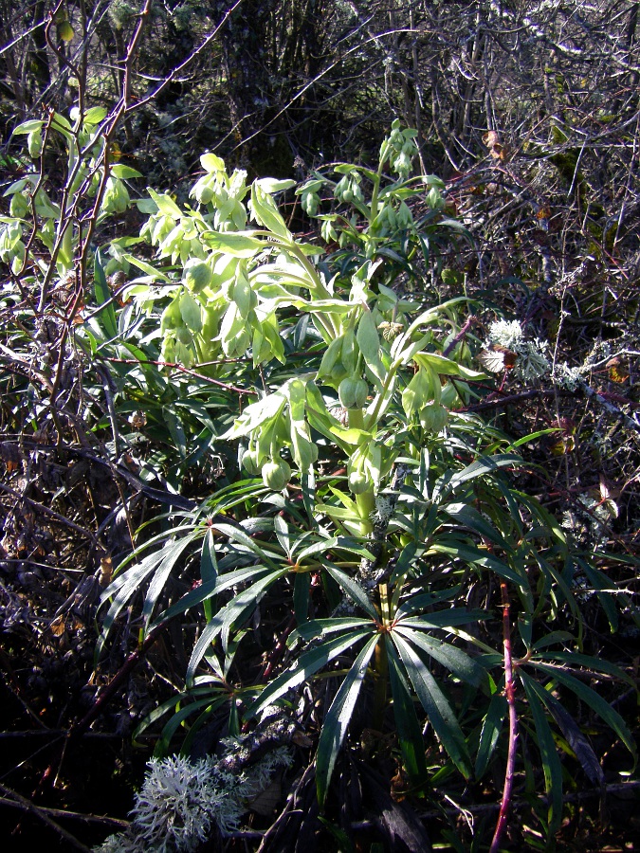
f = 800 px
Q: Which would the camera see as farther away: the dark green leaf at (340, 719) or the pale grey lichen clump at (522, 349)?
A: The pale grey lichen clump.
Q: Estimate how far from the lens pixel (240, 299) is.
A: 50.5 centimeters.
Q: If you measured straight from the dark green leaf at (340, 719) to the pale grey lichen clump at (522, 349) with a ruler, what would you get?
A: 35.1 centimeters.
